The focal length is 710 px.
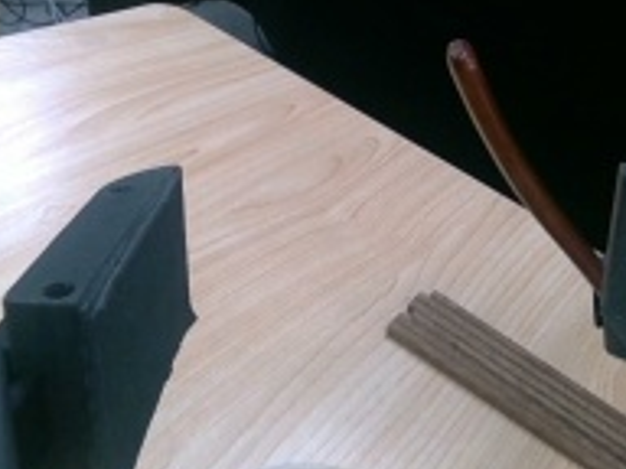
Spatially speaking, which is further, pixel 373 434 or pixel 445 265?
pixel 445 265

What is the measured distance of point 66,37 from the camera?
0.522 m

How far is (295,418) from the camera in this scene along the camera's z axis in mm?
313

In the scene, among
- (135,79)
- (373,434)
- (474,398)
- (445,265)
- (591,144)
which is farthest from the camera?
(591,144)

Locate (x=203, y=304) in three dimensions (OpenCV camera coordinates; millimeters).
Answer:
(-53, 34, 352)

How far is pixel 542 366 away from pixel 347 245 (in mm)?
123

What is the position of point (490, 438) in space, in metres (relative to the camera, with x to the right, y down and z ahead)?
(0.080, 0.091, 0.326)

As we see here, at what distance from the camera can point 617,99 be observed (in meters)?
1.095

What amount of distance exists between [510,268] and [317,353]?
14.4 centimetres

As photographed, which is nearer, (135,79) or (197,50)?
(135,79)

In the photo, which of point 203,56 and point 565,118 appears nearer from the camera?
point 203,56

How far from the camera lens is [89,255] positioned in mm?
77

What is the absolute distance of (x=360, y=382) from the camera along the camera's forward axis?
33.5 centimetres

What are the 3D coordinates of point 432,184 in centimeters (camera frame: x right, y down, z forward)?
(8.0, -3.4, 47.3)

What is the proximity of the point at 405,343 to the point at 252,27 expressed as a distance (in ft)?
4.533

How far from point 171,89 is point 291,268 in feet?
0.612

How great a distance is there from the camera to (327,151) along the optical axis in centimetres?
47.6

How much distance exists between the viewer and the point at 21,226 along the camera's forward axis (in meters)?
0.365

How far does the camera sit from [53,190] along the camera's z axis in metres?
0.392

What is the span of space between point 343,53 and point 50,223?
3.807ft

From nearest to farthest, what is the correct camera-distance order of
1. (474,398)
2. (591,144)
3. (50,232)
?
(474,398)
(50,232)
(591,144)

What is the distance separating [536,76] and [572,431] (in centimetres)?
95.1

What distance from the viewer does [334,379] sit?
0.333 m
